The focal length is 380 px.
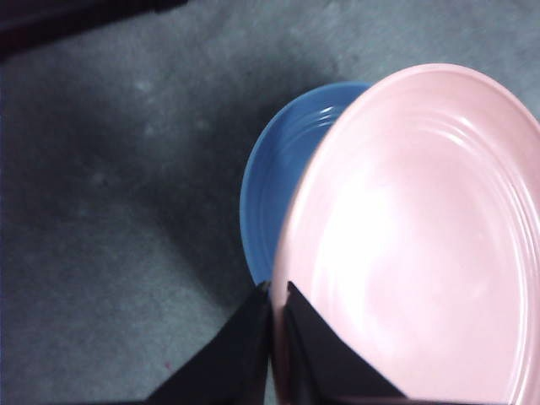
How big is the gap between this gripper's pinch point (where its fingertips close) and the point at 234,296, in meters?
0.126

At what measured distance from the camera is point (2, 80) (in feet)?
0.727

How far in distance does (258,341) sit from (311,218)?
0.164ft

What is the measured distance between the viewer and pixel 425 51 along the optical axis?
34.6 cm

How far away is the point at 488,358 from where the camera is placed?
0.596 feet

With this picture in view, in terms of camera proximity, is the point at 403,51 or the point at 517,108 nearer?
the point at 517,108

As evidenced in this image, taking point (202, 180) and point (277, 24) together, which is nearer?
point (202, 180)

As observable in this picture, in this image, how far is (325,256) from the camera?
133mm

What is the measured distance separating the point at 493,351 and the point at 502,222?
6.5cm

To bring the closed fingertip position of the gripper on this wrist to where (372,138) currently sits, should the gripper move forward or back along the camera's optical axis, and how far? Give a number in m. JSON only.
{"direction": "forward", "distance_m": 0.024}

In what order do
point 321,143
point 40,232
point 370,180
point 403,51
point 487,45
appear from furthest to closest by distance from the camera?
point 487,45 > point 403,51 > point 40,232 > point 370,180 > point 321,143

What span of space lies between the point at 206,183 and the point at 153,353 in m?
0.106

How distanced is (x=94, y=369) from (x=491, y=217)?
0.736 ft

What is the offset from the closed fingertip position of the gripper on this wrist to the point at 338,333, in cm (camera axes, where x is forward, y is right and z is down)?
(0.9, 2.0, 1.5)

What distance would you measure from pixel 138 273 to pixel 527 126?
0.224 meters

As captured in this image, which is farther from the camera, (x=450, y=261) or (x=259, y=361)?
(x=450, y=261)

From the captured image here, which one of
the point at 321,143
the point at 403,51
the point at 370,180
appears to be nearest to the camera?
the point at 321,143

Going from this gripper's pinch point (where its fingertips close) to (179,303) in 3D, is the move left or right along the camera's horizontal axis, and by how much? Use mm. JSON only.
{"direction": "left", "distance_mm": 59}

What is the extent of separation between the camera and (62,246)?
21.5cm

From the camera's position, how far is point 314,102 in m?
0.257

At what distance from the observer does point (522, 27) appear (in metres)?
0.404

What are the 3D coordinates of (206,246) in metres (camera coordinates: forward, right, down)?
(0.243, -0.045, 0.028)

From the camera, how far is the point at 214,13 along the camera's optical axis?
280 millimetres

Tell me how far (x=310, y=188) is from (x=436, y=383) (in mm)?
106

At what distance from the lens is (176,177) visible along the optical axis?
0.245 m

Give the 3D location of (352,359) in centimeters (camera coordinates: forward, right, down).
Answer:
(7.9, 1.6, 3.2)

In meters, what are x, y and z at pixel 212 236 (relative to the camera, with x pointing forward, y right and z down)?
(0.245, -0.041, 0.022)
